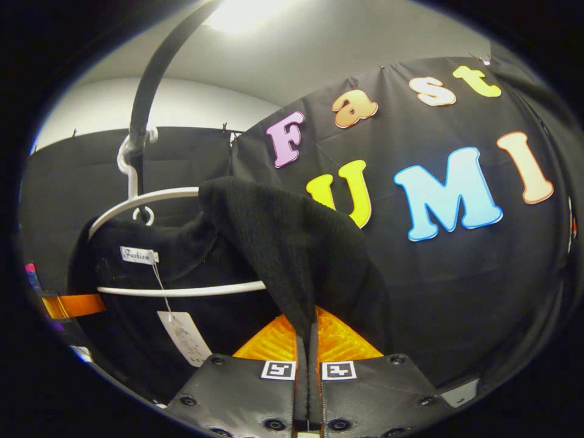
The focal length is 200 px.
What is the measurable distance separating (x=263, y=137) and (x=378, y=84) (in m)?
0.836

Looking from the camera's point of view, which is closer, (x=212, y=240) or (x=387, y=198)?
(x=212, y=240)

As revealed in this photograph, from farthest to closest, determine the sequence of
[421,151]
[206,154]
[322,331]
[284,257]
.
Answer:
[206,154] → [421,151] → [284,257] → [322,331]

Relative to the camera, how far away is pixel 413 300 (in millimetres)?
646

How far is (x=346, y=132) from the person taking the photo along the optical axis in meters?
0.876

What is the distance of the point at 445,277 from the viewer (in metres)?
0.575

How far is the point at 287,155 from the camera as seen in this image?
1122mm

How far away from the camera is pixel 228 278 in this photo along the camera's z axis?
0.164 meters

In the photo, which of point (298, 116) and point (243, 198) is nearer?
point (243, 198)

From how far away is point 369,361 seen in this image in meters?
0.059

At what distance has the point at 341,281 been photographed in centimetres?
14.7

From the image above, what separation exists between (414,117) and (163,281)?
3.329 feet

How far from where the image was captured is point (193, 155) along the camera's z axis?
1174 millimetres

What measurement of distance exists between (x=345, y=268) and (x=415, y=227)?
0.712 meters

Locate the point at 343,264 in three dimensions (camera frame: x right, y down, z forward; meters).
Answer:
(0.041, 0.041, 0.148)

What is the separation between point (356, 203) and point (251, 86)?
2.447 meters

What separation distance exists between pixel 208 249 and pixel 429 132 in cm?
91.3

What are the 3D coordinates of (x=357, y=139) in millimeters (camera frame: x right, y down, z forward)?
(313, -446, 846)

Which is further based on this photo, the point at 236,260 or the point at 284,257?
the point at 236,260

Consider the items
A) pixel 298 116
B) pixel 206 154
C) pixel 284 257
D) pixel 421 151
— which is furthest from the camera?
pixel 206 154

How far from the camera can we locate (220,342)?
15.4cm

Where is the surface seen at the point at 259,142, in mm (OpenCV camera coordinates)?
(-236, -606, 1262)

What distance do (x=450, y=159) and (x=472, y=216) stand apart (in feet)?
0.903
